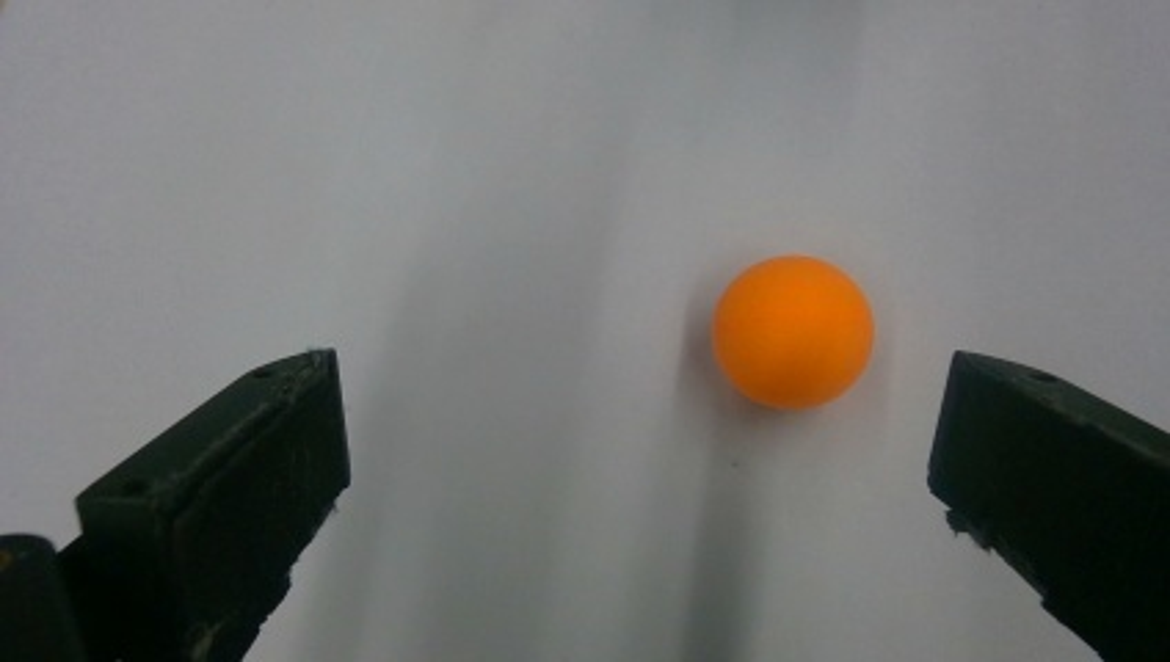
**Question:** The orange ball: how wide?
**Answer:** ~3.9 centimetres

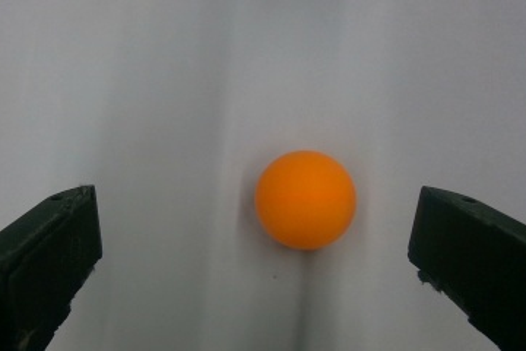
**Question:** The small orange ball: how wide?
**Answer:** ~3.9 centimetres

